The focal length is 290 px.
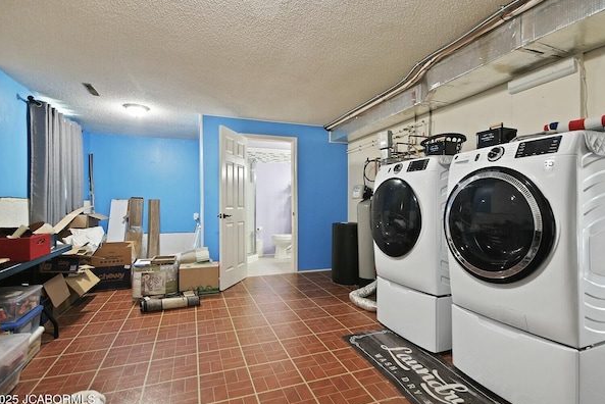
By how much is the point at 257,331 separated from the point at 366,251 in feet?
5.81

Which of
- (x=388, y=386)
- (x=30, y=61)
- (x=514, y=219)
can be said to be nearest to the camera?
(x=514, y=219)

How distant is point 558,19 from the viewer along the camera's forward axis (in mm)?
1508

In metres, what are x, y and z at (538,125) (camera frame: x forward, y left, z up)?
(2.08, -1.69, 0.55)

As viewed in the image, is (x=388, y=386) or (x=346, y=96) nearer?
(x=388, y=386)

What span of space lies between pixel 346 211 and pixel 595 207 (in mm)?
3645

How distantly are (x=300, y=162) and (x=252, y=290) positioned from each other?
2.04m

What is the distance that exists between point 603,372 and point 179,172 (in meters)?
6.02

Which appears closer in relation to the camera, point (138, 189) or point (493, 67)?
point (493, 67)

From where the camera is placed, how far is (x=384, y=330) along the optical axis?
94.9 inches

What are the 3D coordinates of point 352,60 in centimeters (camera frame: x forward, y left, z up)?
(244, -42, 118)

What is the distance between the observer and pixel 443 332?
1987 millimetres

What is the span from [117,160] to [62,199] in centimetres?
179

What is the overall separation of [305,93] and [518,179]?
233 cm

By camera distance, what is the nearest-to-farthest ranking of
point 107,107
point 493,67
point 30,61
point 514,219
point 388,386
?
point 514,219
point 388,386
point 493,67
point 30,61
point 107,107

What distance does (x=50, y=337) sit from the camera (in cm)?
234

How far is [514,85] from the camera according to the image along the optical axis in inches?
84.6

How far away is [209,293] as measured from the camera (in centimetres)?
338

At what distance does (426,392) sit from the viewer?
1.61 m

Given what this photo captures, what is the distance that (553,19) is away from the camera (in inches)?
60.1

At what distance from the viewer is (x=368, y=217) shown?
362 centimetres

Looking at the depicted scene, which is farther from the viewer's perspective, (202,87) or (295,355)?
(202,87)

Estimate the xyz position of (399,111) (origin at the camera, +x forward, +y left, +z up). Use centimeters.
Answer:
(300, -100, 93)
